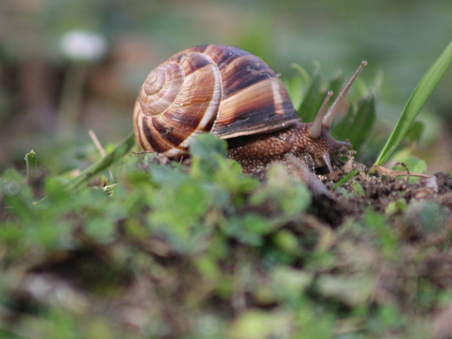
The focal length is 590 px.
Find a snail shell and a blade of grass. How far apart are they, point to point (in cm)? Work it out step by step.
Snail shell: pixel (209, 99), depth ≈ 14.6 cm
Blade of grass: pixel (102, 163), depth ≈ 13.4 cm
Difference across the image ≈ 2.8 cm
Depth difference = 14.6 - 13.4 = 1.2 cm
Straight-line distance = √(difference across the image² + depth difference²) = √(2.8² + 1.2²) = 3.0 cm
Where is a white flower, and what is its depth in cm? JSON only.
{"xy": [83, 45], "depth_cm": 25.2}
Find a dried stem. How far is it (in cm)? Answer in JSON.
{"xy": [408, 174], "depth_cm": 12.9}
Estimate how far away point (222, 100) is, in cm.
14.6
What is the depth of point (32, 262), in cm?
10.1
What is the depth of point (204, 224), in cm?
10.3
